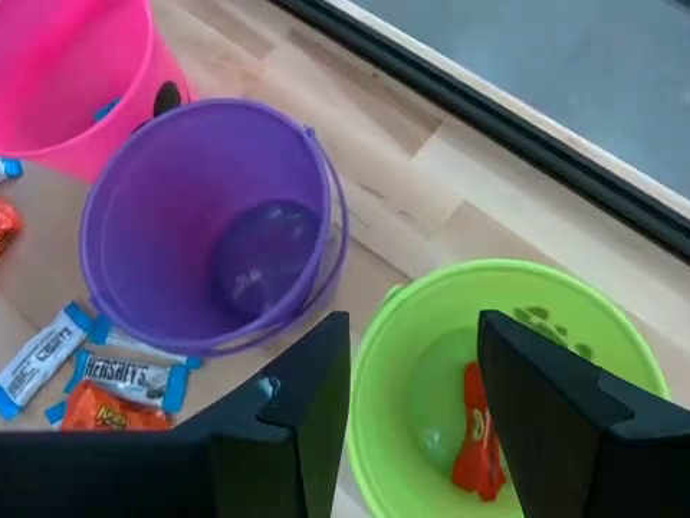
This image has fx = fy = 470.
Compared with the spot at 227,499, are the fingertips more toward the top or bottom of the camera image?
The fingertips are closer to the top edge than the spot at 227,499.

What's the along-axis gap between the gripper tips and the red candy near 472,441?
Still 14.7 centimetres.

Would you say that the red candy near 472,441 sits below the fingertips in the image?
Yes.

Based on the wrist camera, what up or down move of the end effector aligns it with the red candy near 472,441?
16.2 centimetres down.

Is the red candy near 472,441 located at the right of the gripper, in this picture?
Yes.

